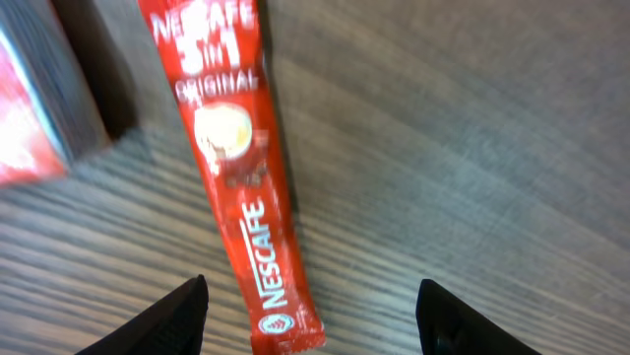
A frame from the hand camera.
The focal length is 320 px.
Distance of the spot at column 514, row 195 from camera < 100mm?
no
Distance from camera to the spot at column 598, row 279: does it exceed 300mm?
no
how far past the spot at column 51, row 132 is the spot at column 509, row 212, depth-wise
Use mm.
54
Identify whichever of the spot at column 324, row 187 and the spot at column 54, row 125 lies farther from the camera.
spot at column 324, row 187
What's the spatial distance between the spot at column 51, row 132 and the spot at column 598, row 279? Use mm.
229
